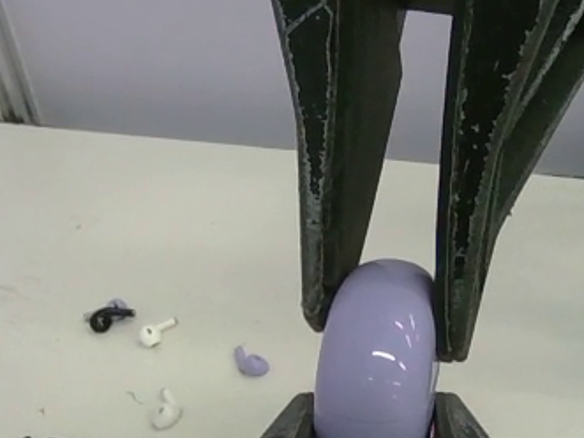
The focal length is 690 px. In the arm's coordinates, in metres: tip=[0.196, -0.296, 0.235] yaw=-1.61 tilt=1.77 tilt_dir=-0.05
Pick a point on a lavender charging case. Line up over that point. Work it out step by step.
Lavender charging case: pixel (376, 347)
Going straight down, the gripper lands at: (375, 407)
Offset right in the image ≈ 0.002 m
Offset up in the image ≈ -0.014 m (measured parallel to the ground, though from here the point appears above the landing spot)
Image right, in the arm's axes = (cos(yaw), sin(yaw)) = (cos(-1.61), sin(-1.61)) = (-0.039, -0.999)
Image up, in the arm's axes = (-sin(yaw), cos(yaw)) = (0.999, -0.039)
Move = offset right × image right + offset up × image up = 0.002 × (-0.039, -0.999) + (-0.014) × (0.999, -0.039) = (-0.014, -0.001) m
Target = tip + move = (0.196, -0.296) + (-0.014, -0.001) = (0.182, -0.297) m
Distance to move = √((-0.014)² + (-0.001)²) = 0.014 m
Lined up to begin with (within 0.02 m)? 0.014 < 0.02, so yes
